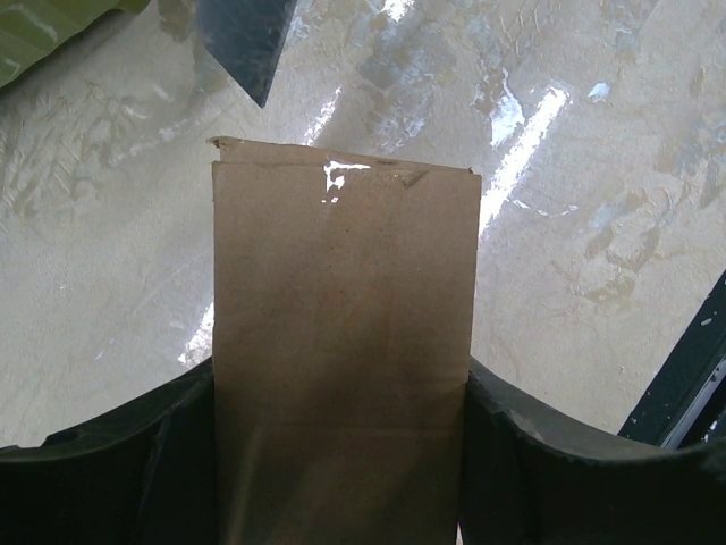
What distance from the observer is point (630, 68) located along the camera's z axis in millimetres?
211

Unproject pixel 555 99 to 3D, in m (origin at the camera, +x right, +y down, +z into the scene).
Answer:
(0.089, -0.085, 0.210)

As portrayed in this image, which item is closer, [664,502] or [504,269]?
[664,502]

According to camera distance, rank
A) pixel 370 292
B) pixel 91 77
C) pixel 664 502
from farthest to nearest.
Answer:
pixel 91 77, pixel 370 292, pixel 664 502

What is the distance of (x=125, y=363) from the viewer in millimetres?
212

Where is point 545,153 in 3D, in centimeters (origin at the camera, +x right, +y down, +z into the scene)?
(8.5, -5.9, 21.3)

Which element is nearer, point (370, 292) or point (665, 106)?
point (370, 292)

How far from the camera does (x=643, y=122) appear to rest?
214mm

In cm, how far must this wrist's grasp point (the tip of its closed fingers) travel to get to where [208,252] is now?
9.8

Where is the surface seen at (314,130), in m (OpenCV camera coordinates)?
(-0.026, -0.068, 0.205)

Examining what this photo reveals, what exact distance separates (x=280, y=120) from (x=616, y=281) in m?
0.18

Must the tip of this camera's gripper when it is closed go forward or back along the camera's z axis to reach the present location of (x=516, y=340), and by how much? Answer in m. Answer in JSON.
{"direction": "forward", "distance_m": 0.076}

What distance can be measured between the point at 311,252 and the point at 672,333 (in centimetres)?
21.8

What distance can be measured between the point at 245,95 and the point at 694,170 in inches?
8.76

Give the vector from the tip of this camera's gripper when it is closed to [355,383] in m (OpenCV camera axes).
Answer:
(0.005, 0.001, -0.044)

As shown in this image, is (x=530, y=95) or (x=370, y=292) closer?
(x=370, y=292)

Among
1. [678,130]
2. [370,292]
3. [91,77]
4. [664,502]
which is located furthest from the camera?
[678,130]

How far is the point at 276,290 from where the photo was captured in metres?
0.10

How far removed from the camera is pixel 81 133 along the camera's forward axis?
0.650ft

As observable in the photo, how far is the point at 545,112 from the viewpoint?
0.691 ft

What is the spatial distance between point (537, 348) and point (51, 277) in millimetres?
238

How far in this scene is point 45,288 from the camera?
0.673 feet

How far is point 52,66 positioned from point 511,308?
0.786ft

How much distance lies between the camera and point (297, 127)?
204 millimetres

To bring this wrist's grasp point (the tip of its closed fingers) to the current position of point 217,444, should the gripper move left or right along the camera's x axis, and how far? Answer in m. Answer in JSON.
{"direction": "left", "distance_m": 0.029}

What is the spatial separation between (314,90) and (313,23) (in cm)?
2.9

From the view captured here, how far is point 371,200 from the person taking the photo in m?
0.10
